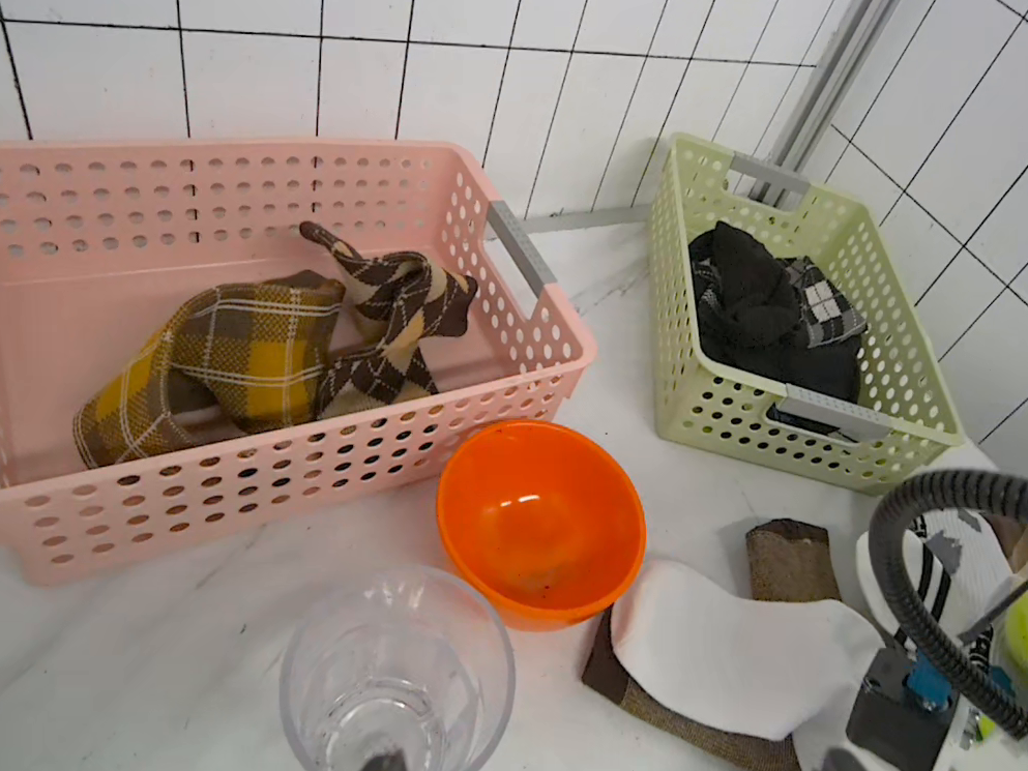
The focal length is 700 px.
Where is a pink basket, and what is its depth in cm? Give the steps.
Position in the image: (60, 246)
Endpoints: (241, 141), (265, 521)
Size in the image = √((265 − 241)² + (521 − 141)²) = 381 px
True size ≈ 22.3 cm
Depth = focal length × true size ÷ size in the image = 700 × 22.3 ÷ 381 = 41.0 cm
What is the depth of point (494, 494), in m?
0.39
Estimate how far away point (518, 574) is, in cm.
37.7
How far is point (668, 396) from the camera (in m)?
0.48
